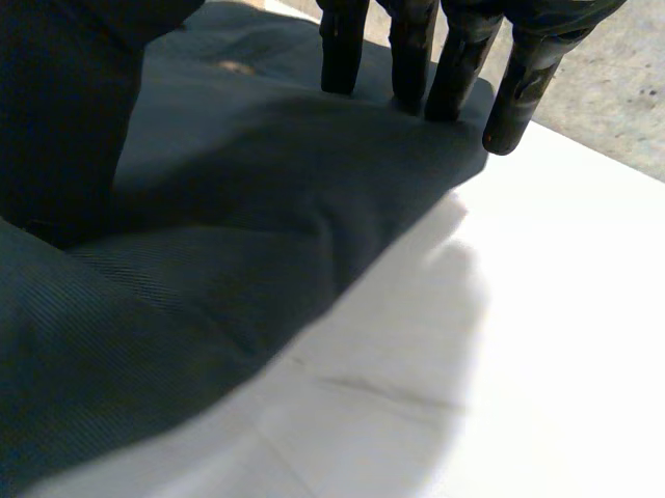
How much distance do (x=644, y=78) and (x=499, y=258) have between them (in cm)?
41.0

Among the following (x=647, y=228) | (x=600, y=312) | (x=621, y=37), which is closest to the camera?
(x=600, y=312)

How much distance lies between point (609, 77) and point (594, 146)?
7.8 cm

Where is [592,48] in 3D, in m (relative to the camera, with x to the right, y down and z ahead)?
(0.304, -0.228, 0.466)

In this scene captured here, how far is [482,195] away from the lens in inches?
9.88

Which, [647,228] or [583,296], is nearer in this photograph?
[583,296]

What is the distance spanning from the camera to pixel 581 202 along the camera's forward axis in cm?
29.9

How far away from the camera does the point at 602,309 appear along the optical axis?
0.187 meters

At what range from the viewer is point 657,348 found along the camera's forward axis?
0.569ft

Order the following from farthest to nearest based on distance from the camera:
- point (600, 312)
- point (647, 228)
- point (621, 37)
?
point (621, 37)
point (647, 228)
point (600, 312)

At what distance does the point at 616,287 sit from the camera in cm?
20.7

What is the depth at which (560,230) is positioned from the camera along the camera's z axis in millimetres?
245

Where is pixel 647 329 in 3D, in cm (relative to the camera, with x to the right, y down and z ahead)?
(14.5, 3.8, 18.4)

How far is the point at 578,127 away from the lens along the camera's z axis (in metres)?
0.498

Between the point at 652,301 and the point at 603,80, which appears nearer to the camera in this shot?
the point at 652,301

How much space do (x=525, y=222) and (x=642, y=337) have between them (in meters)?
0.084

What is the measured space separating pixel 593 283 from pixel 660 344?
3.9cm

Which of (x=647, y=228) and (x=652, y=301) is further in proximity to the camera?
(x=647, y=228)

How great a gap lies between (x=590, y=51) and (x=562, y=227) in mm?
346

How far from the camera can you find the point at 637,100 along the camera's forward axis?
45.4cm

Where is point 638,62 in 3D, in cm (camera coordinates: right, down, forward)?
(33.9, -20.1, 44.5)

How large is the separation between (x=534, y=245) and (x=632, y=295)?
0.172 ft

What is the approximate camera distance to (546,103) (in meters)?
0.513
